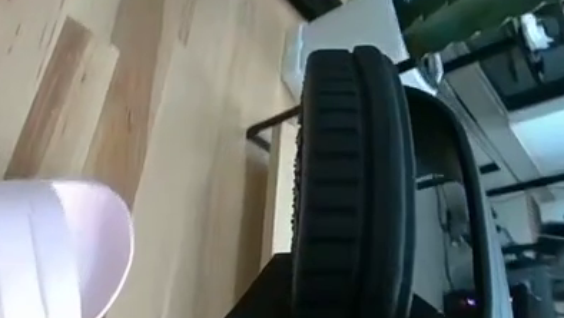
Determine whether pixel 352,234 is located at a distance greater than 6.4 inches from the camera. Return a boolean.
False
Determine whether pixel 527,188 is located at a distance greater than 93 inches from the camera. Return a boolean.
True
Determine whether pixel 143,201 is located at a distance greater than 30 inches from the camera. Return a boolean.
False
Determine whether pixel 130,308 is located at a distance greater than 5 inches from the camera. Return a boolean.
True
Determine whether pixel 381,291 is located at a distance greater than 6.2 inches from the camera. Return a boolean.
False
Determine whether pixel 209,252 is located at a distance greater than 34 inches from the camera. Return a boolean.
False
